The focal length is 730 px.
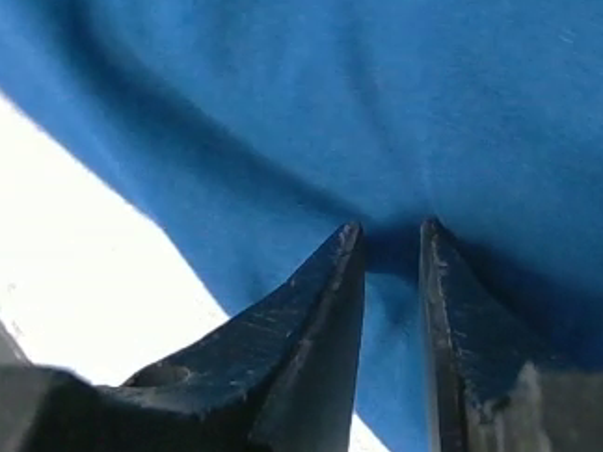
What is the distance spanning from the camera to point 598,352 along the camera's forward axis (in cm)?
12.3

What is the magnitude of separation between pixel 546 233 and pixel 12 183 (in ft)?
0.902

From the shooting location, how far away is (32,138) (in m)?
0.305

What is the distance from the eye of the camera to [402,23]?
4.89 inches

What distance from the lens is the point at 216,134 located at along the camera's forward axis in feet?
0.564

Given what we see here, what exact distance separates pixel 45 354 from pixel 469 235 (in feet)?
1.087

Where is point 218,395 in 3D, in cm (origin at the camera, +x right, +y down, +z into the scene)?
(-0.7, 1.5, 6.9)

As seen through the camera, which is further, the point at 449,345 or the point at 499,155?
the point at 499,155

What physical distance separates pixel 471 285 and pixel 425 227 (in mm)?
35

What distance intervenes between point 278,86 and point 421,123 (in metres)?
0.036

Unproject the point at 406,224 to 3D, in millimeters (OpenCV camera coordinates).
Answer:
(21, 0, 147)

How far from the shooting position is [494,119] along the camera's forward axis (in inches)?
4.68

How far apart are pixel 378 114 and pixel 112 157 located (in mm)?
81

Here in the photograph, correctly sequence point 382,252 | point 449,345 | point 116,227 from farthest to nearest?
point 116,227 → point 382,252 → point 449,345

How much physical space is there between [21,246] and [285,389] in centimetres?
32.0

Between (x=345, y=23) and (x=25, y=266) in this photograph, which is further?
(x=25, y=266)

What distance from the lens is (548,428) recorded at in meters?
0.032

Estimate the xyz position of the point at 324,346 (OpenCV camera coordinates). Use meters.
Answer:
(0.003, 0.015, 0.096)

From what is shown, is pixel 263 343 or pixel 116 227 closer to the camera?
pixel 263 343

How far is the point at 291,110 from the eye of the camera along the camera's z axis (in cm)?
15.4

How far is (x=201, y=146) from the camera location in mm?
175

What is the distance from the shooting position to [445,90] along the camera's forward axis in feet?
0.405

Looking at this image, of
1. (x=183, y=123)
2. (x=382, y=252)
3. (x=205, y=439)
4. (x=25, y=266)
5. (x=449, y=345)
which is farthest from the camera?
(x=25, y=266)
